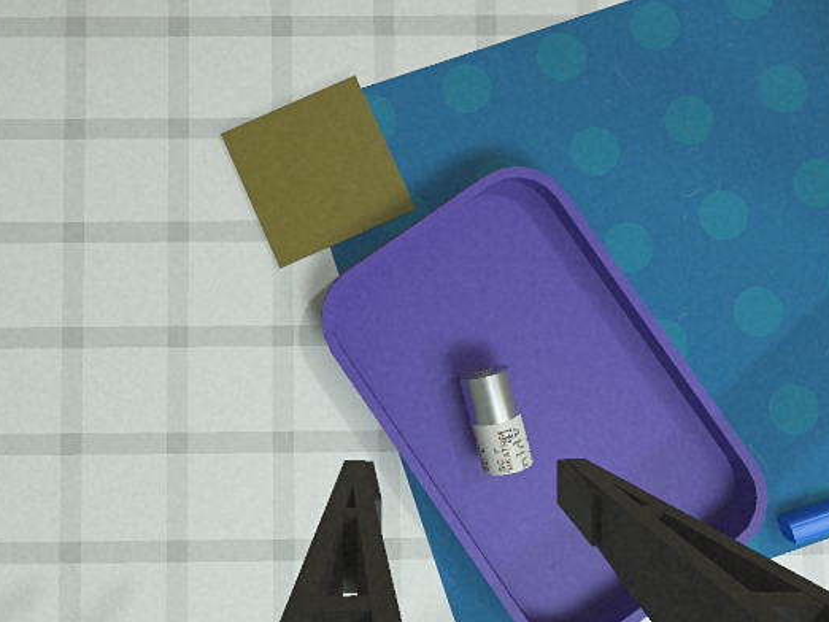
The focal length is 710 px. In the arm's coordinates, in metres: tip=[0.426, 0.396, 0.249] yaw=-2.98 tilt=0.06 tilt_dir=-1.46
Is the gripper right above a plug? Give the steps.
Plug: pixel (821, 518)
Spot straight below the gripper: (369, 333)
Gap right in the image ≈ 0.235 m
Gap up in the image ≈ -0.097 m
Image right, in the arm's axes = (cos(yaw), sin(yaw)) = (cos(-2.98), sin(-2.98)) = (-0.987, -0.161)
Image up, in the arm's axes = (-sin(yaw), cos(yaw)) = (0.161, -0.987)
Move = gap right × image right + gap up × image up = 0.235 × (-0.987, -0.161) + (-0.097) × (0.161, -0.987) = (-0.248, 0.058) m
New position = tip + move = (0.426, 0.396) + (-0.248, 0.058) = (0.178, 0.454) m
Distance to move = √((-0.248)² + 0.058²) = 0.255 m
Lined up (within 0.02 m)? 0.255 ≥ 0.02, so no
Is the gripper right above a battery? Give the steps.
Battery: pixel (496, 419)
Spot straight below the gripper: (369, 333)
Gap right in the image ≈ 0.061 m
Gap up in the image ≈ -0.040 m
Image right, in the arm's axes = (cos(yaw), sin(yaw)) = (cos(-2.98), sin(-2.98)) = (-0.987, -0.161)
Image up, in the arm's axes = (-sin(yaw), cos(yaw)) = (0.161, -0.987)
Move = gap right × image right + gap up × image up = 0.061 × (-0.987, -0.161) + (-0.040) × (0.161, -0.987) = (-0.067, 0.030) m
New position = tip + move = (0.426, 0.396) + (-0.067, 0.030) = (0.359, 0.426) m
Distance to move = √((-0.067)² + 0.030²) = 0.073 m
Lined up (within 0.02 m)? 0.073 ≥ 0.02, so no
